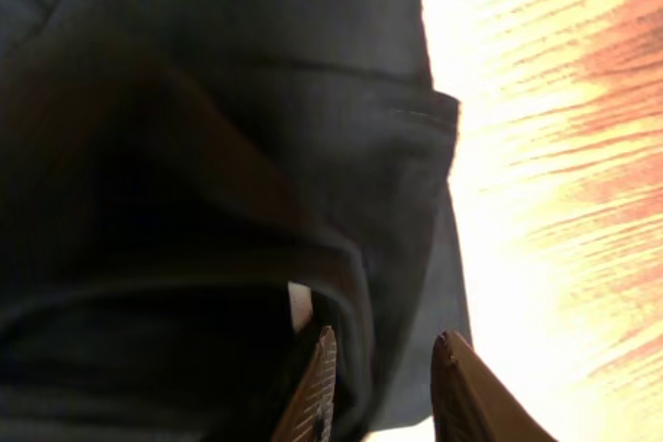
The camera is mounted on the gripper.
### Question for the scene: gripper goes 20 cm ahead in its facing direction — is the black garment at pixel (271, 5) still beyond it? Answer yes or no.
no

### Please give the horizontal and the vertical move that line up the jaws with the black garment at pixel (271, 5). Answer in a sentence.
Before approaching the black garment at pixel (271, 5), the arm must first move 4.4 cm to the left and 5.4 cm up.

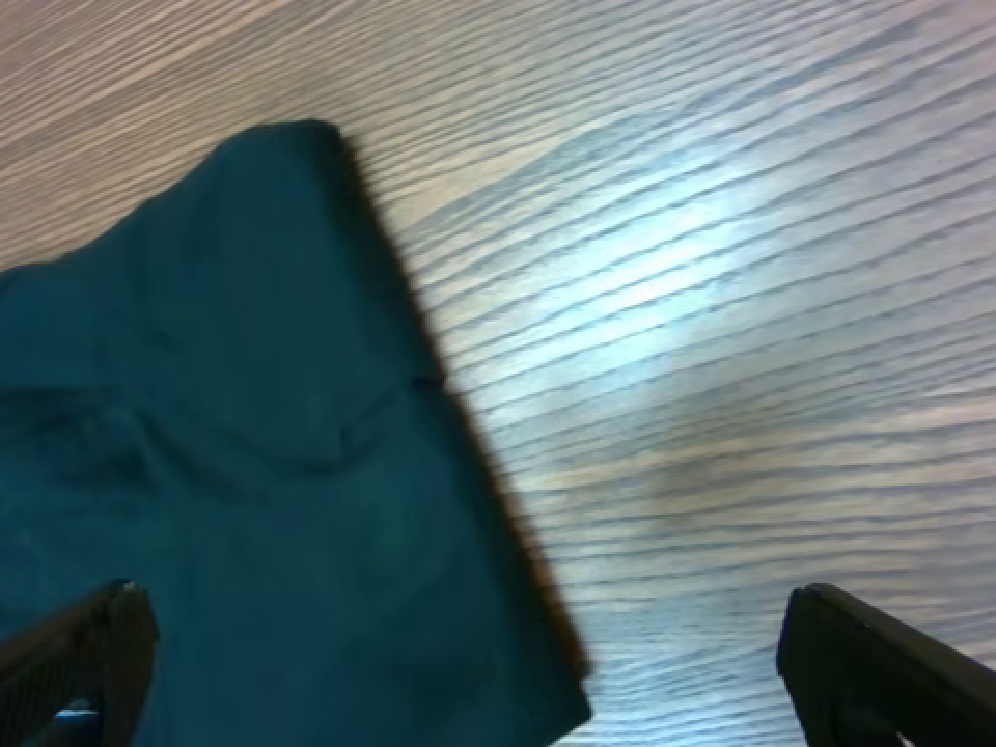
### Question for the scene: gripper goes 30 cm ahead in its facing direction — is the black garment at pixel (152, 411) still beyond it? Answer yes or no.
no

